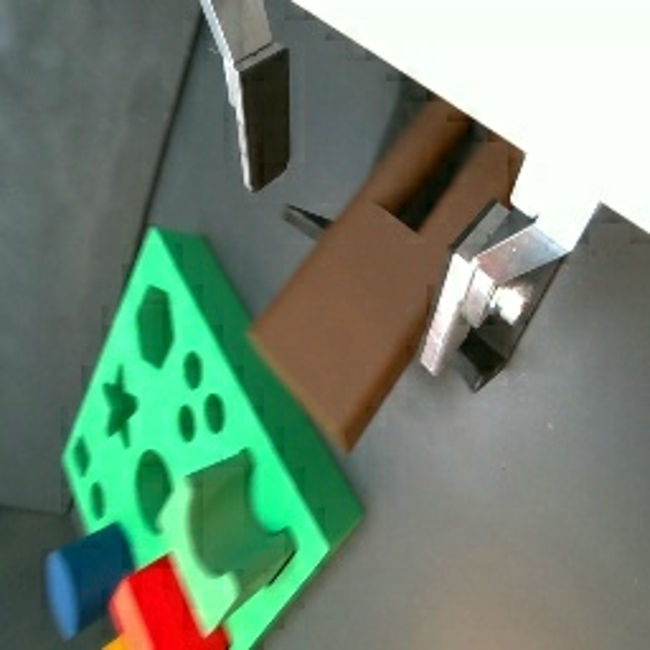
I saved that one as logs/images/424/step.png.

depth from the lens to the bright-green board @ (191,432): 31.3 centimeters
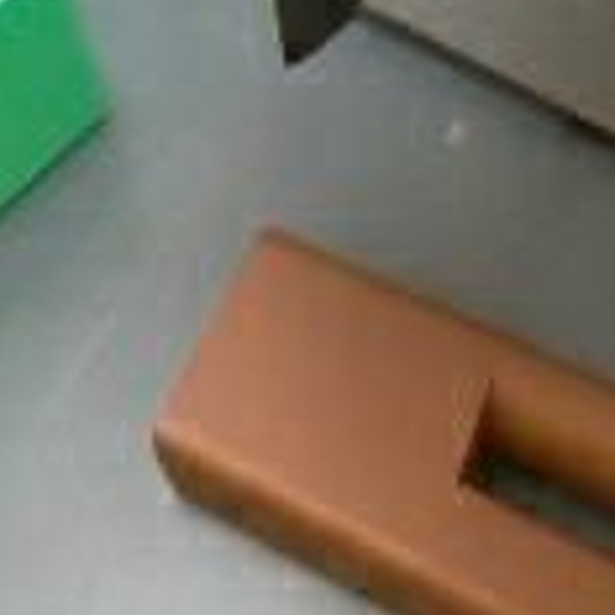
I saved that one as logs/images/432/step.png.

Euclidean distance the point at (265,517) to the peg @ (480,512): 5.4 centimeters
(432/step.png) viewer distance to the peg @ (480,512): 19.2 centimeters
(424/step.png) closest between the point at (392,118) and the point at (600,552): The point at (600,552)
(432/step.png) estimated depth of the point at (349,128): 28.8 centimeters
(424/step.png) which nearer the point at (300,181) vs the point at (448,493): The point at (448,493)
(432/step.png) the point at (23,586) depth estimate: 22.5 centimeters
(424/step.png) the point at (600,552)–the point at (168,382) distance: 28.8 centimeters
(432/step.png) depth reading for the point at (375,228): 26.6 centimeters
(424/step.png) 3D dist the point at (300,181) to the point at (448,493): 19.3 centimeters
